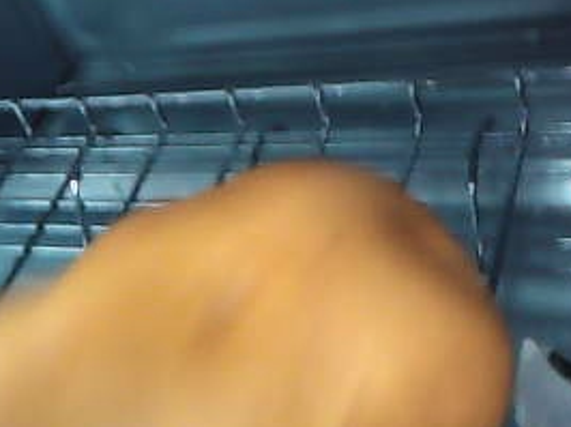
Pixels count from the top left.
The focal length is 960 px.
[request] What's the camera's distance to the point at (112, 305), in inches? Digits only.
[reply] 4.8
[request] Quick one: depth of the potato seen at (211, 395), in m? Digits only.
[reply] 0.111
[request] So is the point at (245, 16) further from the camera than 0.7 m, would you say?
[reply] nope
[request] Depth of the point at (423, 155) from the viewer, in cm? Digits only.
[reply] 29.5
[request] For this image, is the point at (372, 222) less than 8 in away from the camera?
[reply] yep
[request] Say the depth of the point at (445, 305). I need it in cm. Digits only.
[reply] 11.9
